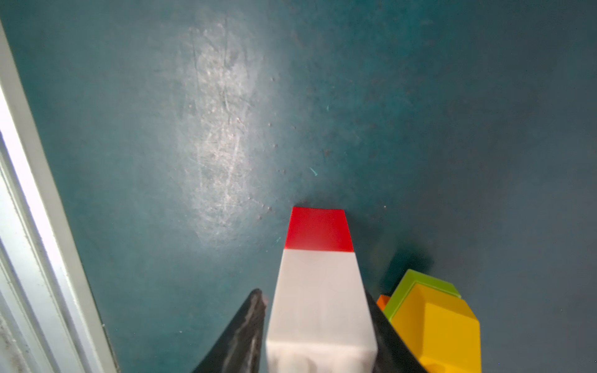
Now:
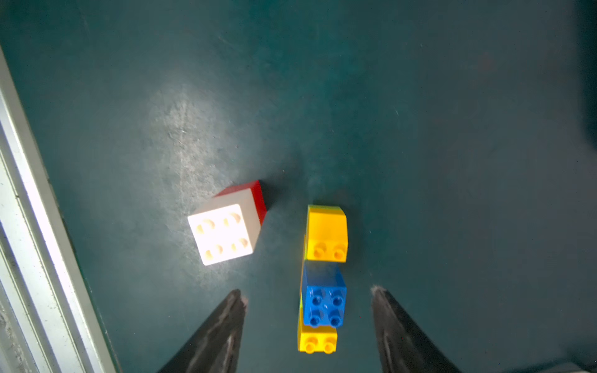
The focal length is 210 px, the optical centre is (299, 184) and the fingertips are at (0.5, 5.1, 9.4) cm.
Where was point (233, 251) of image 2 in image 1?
out of view
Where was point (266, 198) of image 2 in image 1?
[352, 236]
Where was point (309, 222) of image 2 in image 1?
[424, 318]
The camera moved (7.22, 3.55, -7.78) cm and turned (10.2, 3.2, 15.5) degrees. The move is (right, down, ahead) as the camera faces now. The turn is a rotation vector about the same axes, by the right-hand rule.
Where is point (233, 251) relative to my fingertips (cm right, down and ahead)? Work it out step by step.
Match in image 1: out of view, so can't triangulate
Depth ≈ 13.0 cm
Right of the camera ≈ -4.1 cm
Down from the camera ≈ 3.9 cm
From the fingertips = (right, down, depth) - fingertips = (-4.1, 3.9, 13.0) - (0.5, 5.1, 9.4) = (-4.6, -1.2, 3.6) cm
If I closed now, would that point be between the fingertips? no
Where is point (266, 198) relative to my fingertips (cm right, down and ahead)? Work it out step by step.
Match in image 1: (352, 236)
Lens distortion: small
Without the rotation = (352, 236) rotated by (-10.2, -3.2, -15.5) degrees = (360, 261)
Shift in x = 360 - 266 = 94 px
Pixels from centre = 360 - 299 = 61 px
Depth = (focal length * move right - pixels from centre * move ahead) / shift = (210 * 7.22 - 61 * (-7.78)) / 94 = (1516.2 - (-474.58)) / 94 = 1990.78 / 94 = 21.2 cm
Right of the camera = (x - centre x) * depth / focal length = (266 - 299) * 21.2 / 210 = -3.3 cm
Down from the camera = (y - centre y) * depth / focal length = (198 - 184) * 21.2 / 210 = 1.4 cm
From the fingertips = (right, down, depth) - fingertips = (-3.3, 1.4, 21.2) - (0.5, 5.1, 9.4) = (-3.8, -3.7, 11.8) cm
If I closed now, would that point be between the fingertips? no
